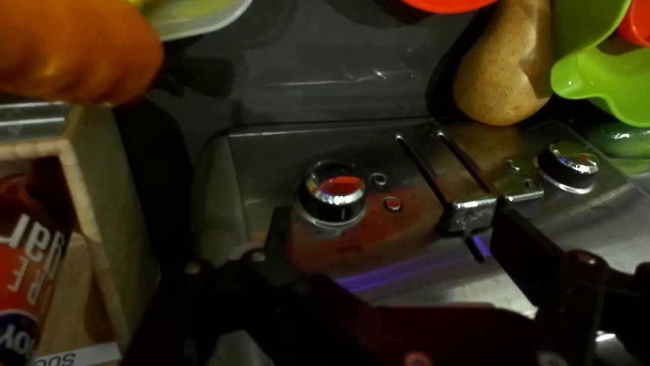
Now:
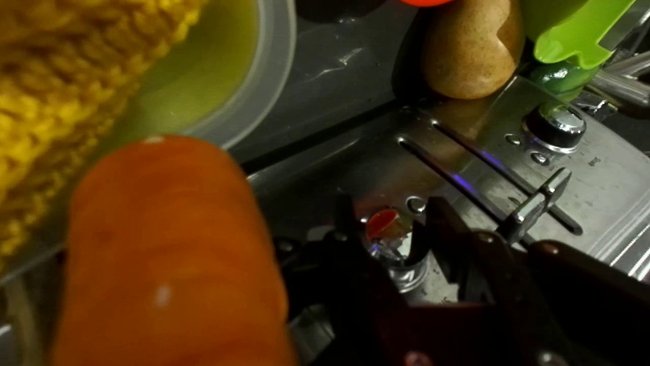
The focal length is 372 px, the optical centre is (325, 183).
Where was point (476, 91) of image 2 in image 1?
[494, 112]
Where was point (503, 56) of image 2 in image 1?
[521, 81]
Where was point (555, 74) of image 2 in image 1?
[614, 134]
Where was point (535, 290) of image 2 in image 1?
on the gripper
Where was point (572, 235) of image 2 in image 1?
hidden
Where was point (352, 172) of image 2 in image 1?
[346, 139]
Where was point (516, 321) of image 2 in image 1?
on the gripper
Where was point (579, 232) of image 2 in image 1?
hidden
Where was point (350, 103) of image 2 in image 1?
[380, 103]
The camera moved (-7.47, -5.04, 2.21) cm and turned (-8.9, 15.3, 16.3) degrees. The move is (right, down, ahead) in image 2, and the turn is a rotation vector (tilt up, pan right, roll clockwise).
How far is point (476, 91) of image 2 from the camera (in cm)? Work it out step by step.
In image 1: (494, 112)
Lens distortion: small
Corrected for the turn = (494, 112) rotated by (8.9, -15.3, -16.3) degrees = (358, 27)
Parallax in x = 358 - 476 = -118 px
Pixels from centre = 358 - 325 = 33 px
Depth = (focal length * move right - pixels from centre * move ahead) / parallax = (372 * (-7.47) - 33 * 2.21) / (-118) = (-2778.84 - 72.93) / (-118) = -2851.77 / (-118) = 24.2 cm
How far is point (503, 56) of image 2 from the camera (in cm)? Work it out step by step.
In image 1: (521, 81)
Lens distortion: small
Corrected for the turn = (521, 81) rotated by (8.9, -15.3, -16.3) degrees = (374, -9)
Parallax in x = 374 - 503 = -129 px
Pixels from centre = 374 - 325 = 49 px
Depth = (focal length * move right - pixels from centre * move ahead) / parallax = (372 * (-7.47) - 49 * 2.21) / (-129) = (-2778.84 - 108.29) / (-129) = -2887.13 / (-129) = 22.4 cm
